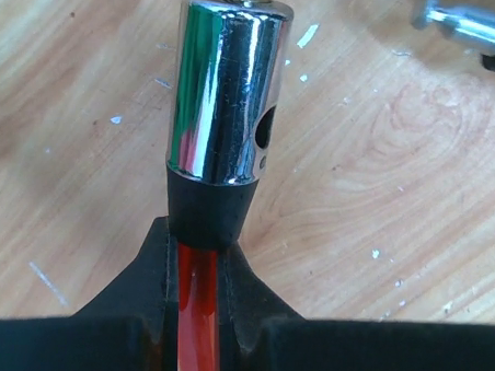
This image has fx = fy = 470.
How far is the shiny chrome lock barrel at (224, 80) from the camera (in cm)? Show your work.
Real size ~ 2.3 cm
Opposite edges: (177, 76), (279, 86)
Apparent size = sqrt((279 - 177)**2 + (86 - 76)**2) = 102 px
Depth = focal length * real size / apparent size = 470 * 2.3 / 102 = 10.6 cm
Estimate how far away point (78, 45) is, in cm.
16.1
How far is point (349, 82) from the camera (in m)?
0.154
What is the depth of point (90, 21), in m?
0.159
